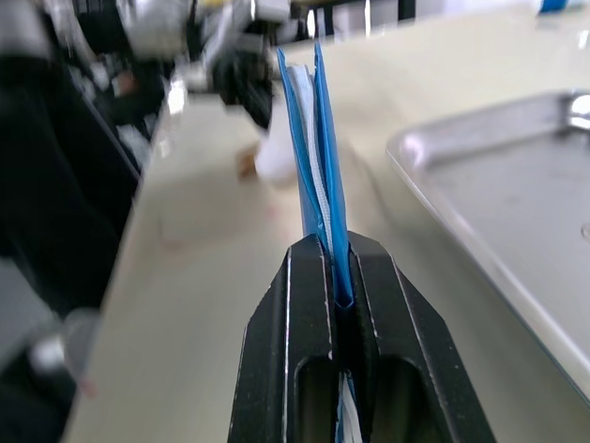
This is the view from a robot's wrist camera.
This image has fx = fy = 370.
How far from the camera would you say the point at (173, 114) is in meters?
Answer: 0.506 metres
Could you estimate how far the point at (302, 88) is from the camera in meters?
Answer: 0.119 metres
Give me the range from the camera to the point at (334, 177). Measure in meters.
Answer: 0.095 metres
